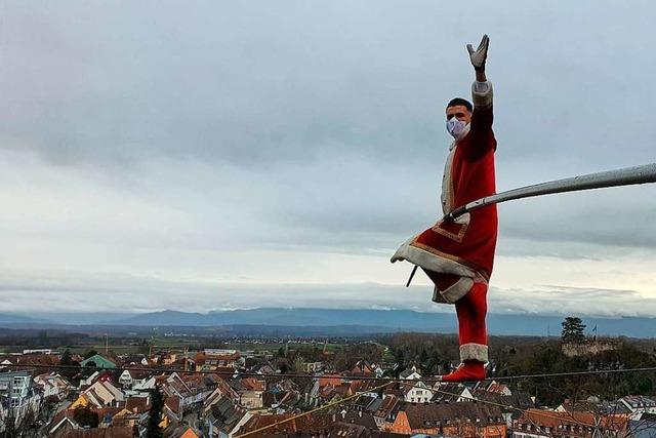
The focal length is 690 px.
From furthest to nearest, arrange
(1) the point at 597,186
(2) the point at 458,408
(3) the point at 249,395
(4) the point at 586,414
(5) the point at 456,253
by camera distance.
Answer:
(3) the point at 249,395 → (2) the point at 458,408 → (4) the point at 586,414 → (5) the point at 456,253 → (1) the point at 597,186

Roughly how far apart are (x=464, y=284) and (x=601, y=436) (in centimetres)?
428

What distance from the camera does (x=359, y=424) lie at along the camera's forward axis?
2775cm

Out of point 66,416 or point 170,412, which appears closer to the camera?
point 66,416

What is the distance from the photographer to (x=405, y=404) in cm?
3019

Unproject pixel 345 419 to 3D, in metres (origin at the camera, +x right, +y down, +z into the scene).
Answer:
(0.76, 8.49, 29.47)

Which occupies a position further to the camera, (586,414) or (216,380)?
(216,380)

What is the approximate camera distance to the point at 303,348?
260ft

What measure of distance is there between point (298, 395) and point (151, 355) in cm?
3563

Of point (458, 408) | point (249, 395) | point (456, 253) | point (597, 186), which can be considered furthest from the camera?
point (249, 395)

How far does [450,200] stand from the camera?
393cm

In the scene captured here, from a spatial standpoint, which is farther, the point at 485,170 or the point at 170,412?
the point at 170,412

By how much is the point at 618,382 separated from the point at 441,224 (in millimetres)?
10061

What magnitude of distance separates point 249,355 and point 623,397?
195 feet

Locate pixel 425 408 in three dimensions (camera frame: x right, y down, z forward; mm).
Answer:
(3559, 6894, 25234)

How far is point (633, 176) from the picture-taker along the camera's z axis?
2.14 metres

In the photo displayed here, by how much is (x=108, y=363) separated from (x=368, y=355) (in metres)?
27.3

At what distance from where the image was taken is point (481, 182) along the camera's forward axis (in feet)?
12.5

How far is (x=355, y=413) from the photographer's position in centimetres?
3119

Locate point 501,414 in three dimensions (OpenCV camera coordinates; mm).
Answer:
(4420, 4980, 17656)

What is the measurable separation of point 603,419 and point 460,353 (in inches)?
224

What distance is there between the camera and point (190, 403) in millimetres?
37594

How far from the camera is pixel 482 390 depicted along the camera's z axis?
14.1 m
